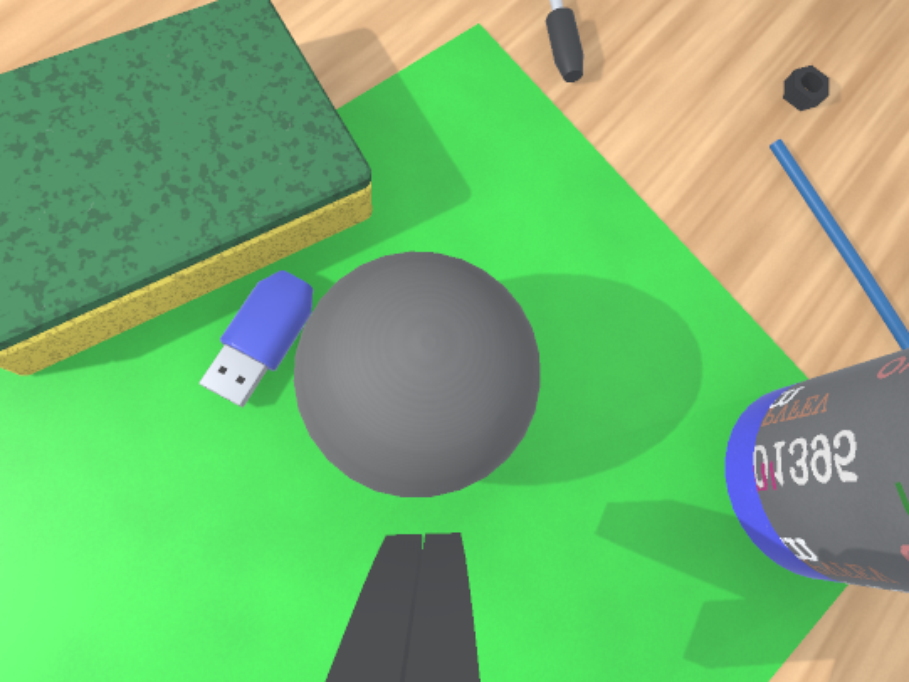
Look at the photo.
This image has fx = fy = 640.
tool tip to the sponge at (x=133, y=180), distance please About 0.113 metres.
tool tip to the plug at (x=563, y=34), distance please About 0.168 metres.
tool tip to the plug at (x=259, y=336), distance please About 0.075 metres.
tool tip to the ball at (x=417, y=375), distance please About 0.034 metres.
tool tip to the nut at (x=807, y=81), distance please About 0.210 metres.
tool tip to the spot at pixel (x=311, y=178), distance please About 0.095 metres.
